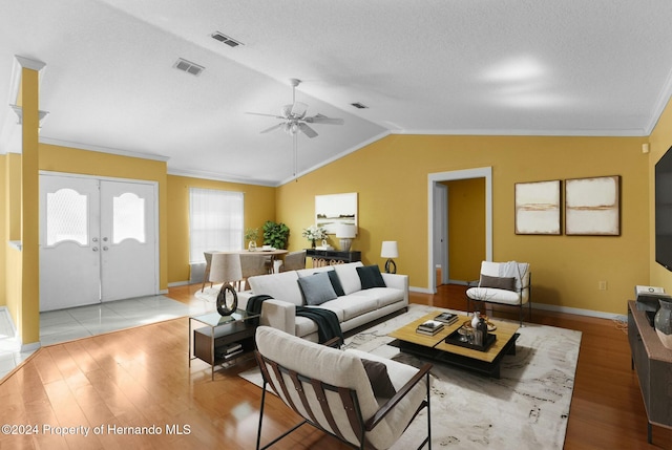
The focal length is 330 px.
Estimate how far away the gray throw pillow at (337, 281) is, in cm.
471.5
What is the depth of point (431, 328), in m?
3.332
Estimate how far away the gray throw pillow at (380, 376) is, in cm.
182.8
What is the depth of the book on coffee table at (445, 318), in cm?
365.8
